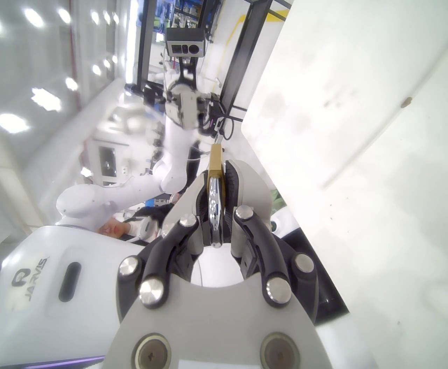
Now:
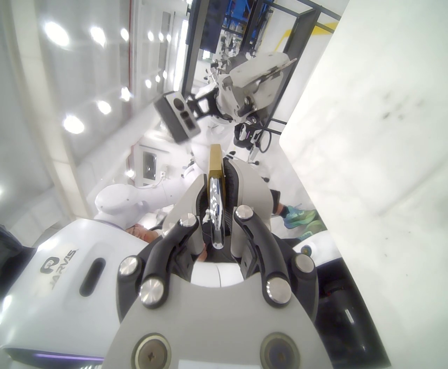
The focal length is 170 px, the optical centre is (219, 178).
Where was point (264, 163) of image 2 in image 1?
[229, 150]
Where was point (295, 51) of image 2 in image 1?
[250, 38]
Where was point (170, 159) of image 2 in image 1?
[131, 152]
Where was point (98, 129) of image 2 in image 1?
[41, 126]
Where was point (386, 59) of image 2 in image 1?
[327, 53]
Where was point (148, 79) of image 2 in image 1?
[96, 65]
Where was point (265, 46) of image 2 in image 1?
[221, 31]
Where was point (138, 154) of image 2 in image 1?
[93, 149]
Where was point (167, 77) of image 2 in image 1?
[118, 62]
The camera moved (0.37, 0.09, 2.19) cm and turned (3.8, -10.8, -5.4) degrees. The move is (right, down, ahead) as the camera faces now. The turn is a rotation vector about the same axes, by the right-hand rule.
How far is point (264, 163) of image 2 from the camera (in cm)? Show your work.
In image 1: (229, 150)
Lens distortion: small
Corrected for the turn = (229, 150) rotated by (-3.8, 10.8, 5.4) degrees = (264, 163)
Disparity in x = 264 - 264 = 0 px, too small to triangulate
Estimated depth ≈ 276.0 cm
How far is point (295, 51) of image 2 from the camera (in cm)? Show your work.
In image 1: (250, 38)
Lens distortion: too large to triangulate
Estimated depth ≈ 108.6 cm
